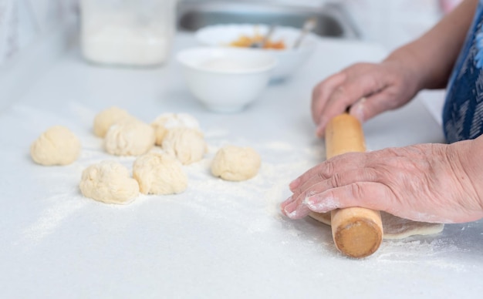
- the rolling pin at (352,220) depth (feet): 3.0
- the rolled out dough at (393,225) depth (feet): 3.2
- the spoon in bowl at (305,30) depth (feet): 5.1
